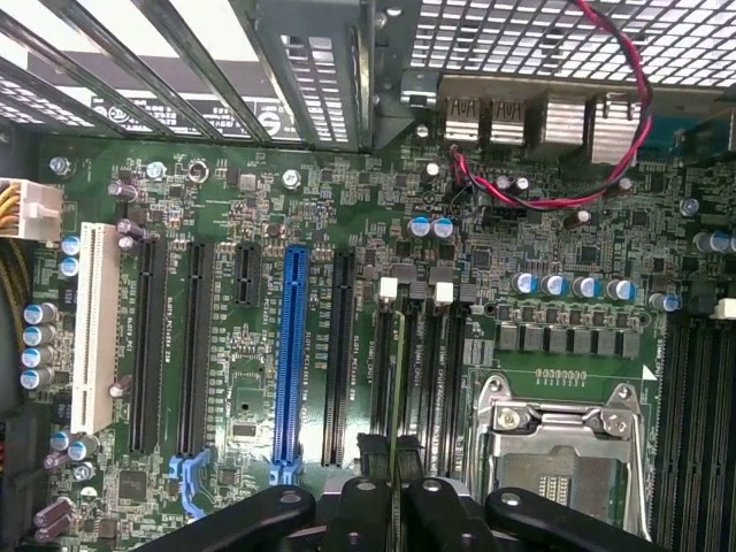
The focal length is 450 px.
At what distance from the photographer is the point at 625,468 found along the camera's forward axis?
7.51 inches

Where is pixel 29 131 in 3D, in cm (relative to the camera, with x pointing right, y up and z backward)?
(-14.3, 6.3, -19.0)

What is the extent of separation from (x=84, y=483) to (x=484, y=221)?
0.208 metres

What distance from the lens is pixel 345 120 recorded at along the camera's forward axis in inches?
6.05

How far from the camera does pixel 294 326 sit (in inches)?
7.32

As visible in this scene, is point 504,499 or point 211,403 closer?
point 504,499

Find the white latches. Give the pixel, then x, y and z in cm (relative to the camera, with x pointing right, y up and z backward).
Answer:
[390, 286], at (0.9, -0.2, -17.5)

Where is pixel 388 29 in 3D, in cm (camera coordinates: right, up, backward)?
(0.6, 7.3, -13.0)

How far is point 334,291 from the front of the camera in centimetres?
18.6

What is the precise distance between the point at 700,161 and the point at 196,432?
0.240 meters

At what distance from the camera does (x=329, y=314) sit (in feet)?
0.636

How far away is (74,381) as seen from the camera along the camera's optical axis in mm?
181

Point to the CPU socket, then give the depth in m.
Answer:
[559,442], 0.187 m

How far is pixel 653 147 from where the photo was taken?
0.188 meters

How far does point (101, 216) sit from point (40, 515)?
127 millimetres

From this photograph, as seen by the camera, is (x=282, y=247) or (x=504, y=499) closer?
(x=504, y=499)

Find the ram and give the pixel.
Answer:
[399, 385]

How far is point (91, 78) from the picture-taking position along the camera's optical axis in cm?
13.5

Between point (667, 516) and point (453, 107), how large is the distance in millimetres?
195
